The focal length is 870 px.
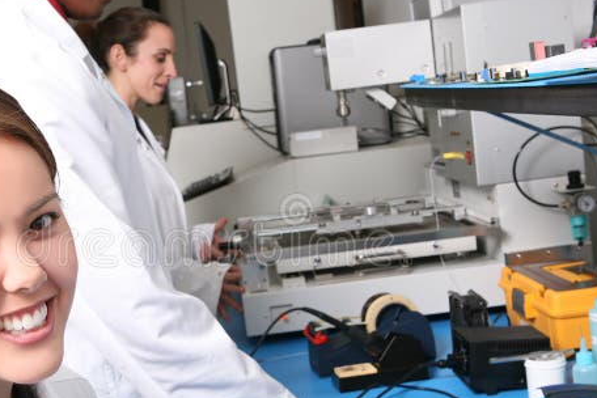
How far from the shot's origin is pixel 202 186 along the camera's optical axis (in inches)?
106

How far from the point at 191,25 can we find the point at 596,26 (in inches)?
316

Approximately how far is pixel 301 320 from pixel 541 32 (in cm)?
78

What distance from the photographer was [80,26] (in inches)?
109

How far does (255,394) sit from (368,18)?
143 inches

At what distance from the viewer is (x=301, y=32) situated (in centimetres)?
352

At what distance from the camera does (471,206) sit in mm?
2025

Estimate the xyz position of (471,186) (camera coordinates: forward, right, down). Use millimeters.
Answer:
(2021, 390, -27)

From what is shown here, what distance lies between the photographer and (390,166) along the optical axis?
2.62 metres

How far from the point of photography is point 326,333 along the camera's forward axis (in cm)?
173

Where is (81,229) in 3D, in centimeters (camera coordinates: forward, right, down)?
(115, -29, 4)

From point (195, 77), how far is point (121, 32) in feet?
21.8

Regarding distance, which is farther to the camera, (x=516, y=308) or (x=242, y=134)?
(x=242, y=134)

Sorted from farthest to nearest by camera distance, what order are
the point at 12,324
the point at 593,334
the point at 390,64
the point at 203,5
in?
the point at 203,5, the point at 390,64, the point at 593,334, the point at 12,324

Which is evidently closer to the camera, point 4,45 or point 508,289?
point 4,45

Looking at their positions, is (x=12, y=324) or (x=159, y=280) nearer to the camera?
(x=12, y=324)

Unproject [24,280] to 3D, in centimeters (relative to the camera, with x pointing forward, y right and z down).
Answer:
(73, -24, 7)

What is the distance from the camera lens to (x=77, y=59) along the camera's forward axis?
1.30 m

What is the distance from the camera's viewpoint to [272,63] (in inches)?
117

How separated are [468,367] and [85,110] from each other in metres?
0.78

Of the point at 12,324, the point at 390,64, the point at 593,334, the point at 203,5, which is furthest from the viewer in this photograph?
the point at 203,5

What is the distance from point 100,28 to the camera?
2612 mm

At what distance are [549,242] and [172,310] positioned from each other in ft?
3.28
